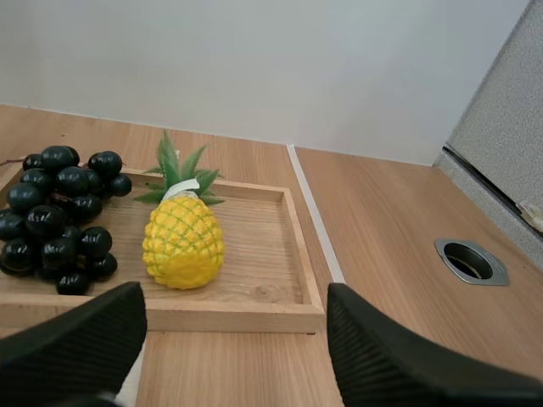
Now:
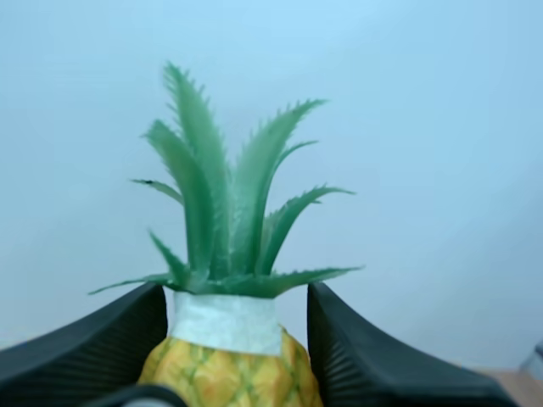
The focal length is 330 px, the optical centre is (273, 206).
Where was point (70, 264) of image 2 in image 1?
[34, 0]
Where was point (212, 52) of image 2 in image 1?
out of view
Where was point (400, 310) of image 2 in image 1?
[340, 98]
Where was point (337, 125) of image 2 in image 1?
out of view
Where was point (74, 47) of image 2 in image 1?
out of view
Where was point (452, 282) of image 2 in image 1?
[383, 69]
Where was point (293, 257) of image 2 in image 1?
[251, 20]
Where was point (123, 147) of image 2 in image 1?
out of view
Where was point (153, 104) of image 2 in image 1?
out of view
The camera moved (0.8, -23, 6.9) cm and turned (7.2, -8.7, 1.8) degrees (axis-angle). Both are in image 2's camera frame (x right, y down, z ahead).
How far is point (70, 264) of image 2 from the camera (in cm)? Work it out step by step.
Same point in image 1: (34, 0)
Lens distortion: small
With the camera's turn undone = (34, 0) rotated by (-7.2, 8.7, -1.8) degrees = (110, 74)
Parallax in y = 74 - 264 = -190 px
Pixels from centre = 74 - 206 = -132 px
Depth = (focal length * move down - pixels from centre * move ahead) / parallax = (330 * (-23) - (-132) * 6.9) / (-190) = (-7590 - (-910.8)) / (-190) = -6679.2 / (-190) = 35.2 cm
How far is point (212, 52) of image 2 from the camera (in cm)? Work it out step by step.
Same point in image 1: out of view, so can't triangulate
Depth: about 23.8 cm
